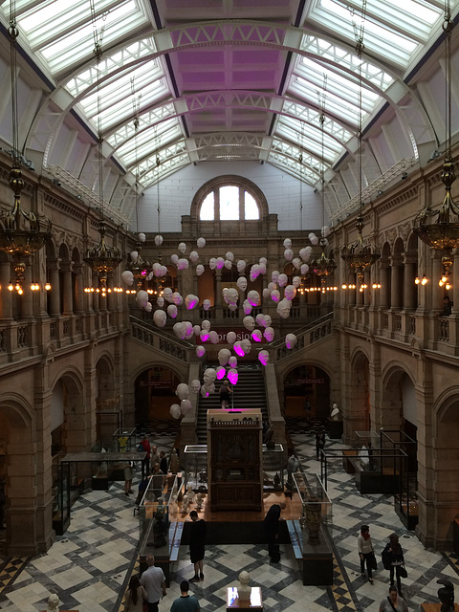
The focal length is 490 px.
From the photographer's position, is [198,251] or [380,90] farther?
[198,251]

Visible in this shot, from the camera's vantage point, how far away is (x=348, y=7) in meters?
13.2

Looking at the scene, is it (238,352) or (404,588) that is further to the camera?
(238,352)

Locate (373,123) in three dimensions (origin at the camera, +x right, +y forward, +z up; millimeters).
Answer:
(5167, 17531, 6540)

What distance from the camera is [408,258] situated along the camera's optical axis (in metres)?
15.6

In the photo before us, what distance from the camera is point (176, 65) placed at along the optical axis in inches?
691

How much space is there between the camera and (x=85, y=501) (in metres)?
16.8

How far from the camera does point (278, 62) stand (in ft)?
57.2

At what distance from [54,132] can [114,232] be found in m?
8.63

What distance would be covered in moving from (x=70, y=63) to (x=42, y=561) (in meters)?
13.8

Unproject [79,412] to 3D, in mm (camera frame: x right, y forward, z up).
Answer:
(-5502, 17953, -3920)

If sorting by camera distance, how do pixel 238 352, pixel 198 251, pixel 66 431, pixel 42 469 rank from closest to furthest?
pixel 42 469 → pixel 66 431 → pixel 238 352 → pixel 198 251

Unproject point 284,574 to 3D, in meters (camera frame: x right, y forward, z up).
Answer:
(1.33, 11.81, -6.49)

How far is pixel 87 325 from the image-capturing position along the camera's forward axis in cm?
1880

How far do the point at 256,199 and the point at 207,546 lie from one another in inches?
799

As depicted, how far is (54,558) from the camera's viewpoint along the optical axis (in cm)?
1288

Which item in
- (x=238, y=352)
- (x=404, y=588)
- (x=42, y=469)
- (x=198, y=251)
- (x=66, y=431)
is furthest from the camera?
(x=198, y=251)

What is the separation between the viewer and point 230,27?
14961 millimetres

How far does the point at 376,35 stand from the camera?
13.7 m

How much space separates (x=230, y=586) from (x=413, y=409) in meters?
8.81

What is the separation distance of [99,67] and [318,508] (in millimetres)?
14397

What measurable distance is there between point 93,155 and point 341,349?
14239mm

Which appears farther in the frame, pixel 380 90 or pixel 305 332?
pixel 305 332
